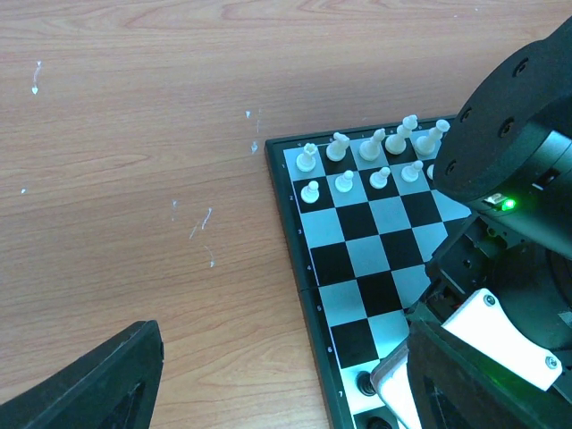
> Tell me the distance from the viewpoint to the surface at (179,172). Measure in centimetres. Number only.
32.1
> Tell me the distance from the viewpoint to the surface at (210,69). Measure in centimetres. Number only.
36.6
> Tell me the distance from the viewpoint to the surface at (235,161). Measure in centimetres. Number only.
33.1
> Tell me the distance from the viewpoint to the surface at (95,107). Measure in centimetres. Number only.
33.5
